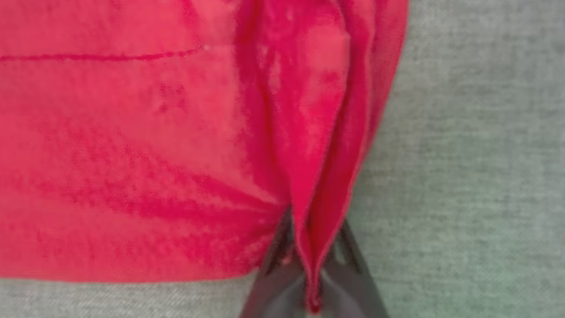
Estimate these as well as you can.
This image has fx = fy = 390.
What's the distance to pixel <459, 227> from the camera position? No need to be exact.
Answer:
0.09 metres.
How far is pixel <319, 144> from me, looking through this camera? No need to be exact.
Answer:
0.09 metres.
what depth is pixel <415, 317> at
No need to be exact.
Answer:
0.09 metres.
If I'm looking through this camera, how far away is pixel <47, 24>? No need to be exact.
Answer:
0.10 metres.
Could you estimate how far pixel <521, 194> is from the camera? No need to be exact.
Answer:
0.08 metres.
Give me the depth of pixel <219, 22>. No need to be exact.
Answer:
0.09 metres.
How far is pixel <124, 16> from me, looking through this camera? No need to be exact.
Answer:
0.09 metres.
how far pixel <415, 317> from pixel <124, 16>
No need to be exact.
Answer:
0.10 metres.
